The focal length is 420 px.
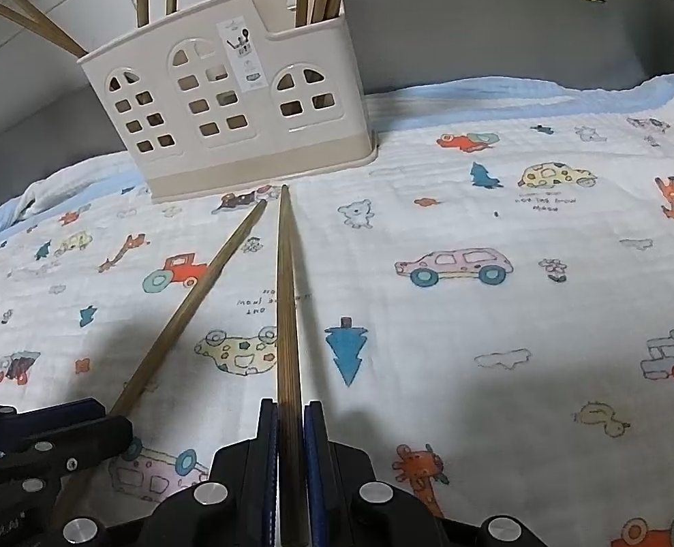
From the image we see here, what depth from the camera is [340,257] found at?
0.724 feet

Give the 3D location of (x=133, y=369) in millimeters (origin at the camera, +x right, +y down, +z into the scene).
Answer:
(-102, 48, 191)

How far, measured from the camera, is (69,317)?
0.239 m

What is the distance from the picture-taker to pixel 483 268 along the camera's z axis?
193mm

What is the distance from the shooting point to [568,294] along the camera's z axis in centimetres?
17.0

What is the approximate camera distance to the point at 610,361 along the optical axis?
0.140 meters

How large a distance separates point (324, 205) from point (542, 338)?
0.512 ft

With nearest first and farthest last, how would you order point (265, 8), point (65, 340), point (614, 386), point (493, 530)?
point (493, 530) → point (614, 386) → point (65, 340) → point (265, 8)

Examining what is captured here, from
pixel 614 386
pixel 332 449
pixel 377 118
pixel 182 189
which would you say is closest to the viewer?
pixel 332 449

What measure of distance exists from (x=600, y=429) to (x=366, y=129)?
0.793ft

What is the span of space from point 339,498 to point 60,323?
0.246m

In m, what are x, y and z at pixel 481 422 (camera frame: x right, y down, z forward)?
(0.053, 0.052, 0.137)

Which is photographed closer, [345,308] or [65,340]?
[345,308]

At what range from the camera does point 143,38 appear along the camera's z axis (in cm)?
22.9

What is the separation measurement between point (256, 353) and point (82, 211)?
12.35 inches

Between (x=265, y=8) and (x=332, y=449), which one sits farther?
(x=265, y=8)

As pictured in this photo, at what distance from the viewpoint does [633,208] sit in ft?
0.663

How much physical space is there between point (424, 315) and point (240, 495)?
123 mm

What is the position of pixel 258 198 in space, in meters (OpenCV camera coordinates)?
(-0.054, -0.053, 0.288)

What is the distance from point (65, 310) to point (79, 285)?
2.7 cm

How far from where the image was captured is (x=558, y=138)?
0.274 m

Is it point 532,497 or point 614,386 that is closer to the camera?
point 532,497

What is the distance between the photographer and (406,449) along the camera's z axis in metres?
0.136
